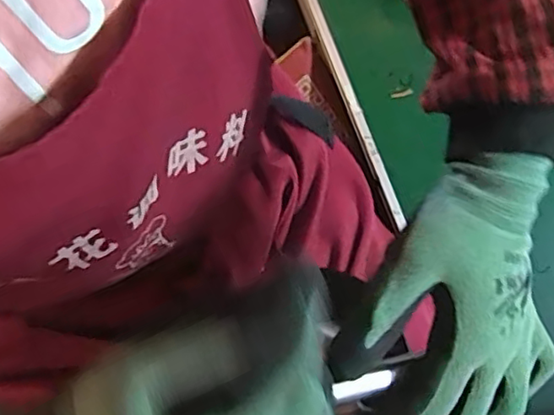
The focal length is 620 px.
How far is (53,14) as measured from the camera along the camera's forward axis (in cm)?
20.8

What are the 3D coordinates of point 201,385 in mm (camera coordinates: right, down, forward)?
(-26, 63, 214)

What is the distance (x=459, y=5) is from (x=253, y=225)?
0.221m

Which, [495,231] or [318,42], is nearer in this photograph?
[495,231]

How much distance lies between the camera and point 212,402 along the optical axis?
21.2 centimetres

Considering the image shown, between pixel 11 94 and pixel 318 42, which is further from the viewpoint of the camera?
pixel 318 42

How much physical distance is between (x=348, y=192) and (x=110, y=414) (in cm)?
35.0

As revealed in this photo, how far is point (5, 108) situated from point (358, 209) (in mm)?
362

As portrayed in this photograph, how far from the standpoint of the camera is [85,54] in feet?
0.740

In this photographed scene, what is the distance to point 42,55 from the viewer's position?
214 millimetres

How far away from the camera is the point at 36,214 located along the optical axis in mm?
259

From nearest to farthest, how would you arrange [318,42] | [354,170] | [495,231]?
[495,231] → [354,170] → [318,42]

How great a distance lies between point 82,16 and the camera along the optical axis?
21.3 centimetres

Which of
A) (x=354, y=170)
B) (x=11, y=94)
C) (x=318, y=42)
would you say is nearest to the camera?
(x=11, y=94)

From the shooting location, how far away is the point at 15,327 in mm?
426

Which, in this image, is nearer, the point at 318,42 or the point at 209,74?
the point at 209,74

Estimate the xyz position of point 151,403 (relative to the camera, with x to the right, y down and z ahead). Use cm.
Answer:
(-4.5, 7.1, 21.9)

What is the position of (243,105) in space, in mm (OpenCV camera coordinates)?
(-18, -57, 349)

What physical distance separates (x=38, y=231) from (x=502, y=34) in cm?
23.8

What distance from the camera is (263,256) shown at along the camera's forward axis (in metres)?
0.475

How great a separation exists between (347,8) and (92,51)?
1.799 ft

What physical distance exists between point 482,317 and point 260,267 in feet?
0.694

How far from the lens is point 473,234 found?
29.8 cm
